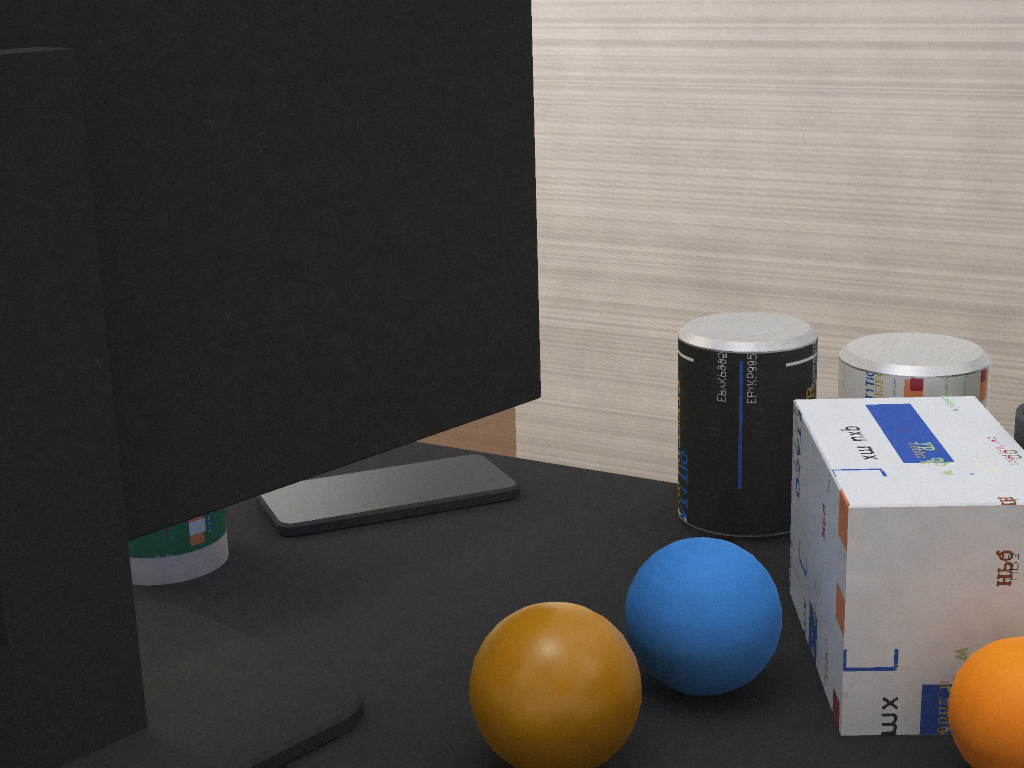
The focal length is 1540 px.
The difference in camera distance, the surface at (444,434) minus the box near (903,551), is 2903 mm.
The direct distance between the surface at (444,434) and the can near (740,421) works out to 2715 mm.
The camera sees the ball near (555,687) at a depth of 564 mm.
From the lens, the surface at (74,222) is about 561 mm away.
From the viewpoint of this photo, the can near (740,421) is 802 mm away.
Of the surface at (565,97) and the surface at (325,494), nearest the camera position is the surface at (325,494).
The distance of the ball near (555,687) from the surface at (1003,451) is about 225 mm.
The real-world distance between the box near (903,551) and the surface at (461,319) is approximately 259 mm.
